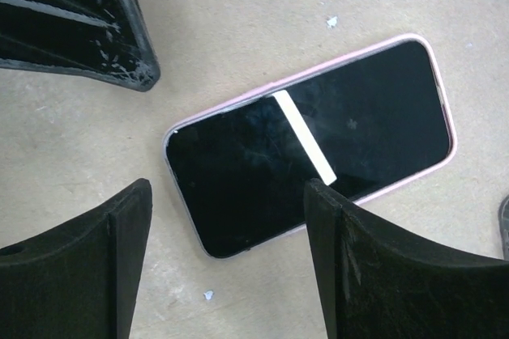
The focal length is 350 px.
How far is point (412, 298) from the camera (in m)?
0.062
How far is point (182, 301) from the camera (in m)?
0.197
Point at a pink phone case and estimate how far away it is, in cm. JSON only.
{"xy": [343, 60], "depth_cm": 17.9}
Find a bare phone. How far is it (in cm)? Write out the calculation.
Location: (345, 124)
Edge pixels: (181, 198), (443, 90)
Apparent size = √((443 − 181)² + (198 − 90)²) = 283 px
Physical size ≈ 14.7 cm
Depth = focal length × physical size / apparent size = 350 × 14.7 / 283 = 18.2 cm
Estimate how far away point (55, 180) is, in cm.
18.2
